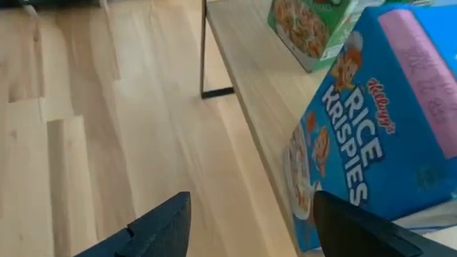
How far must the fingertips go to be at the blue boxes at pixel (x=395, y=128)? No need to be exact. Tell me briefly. Roughly 5 cm.
